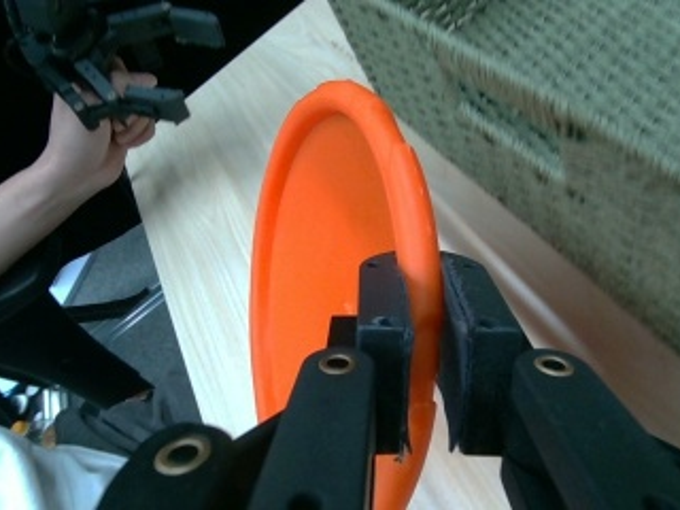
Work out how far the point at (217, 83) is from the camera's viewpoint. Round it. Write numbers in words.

fifty-five centimetres

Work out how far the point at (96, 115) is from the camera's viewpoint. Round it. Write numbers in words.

thirty-four centimetres

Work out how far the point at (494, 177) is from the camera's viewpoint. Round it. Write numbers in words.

twenty-seven centimetres

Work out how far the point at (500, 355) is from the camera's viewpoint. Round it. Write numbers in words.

seven centimetres

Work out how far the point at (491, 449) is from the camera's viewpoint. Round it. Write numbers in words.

seven centimetres

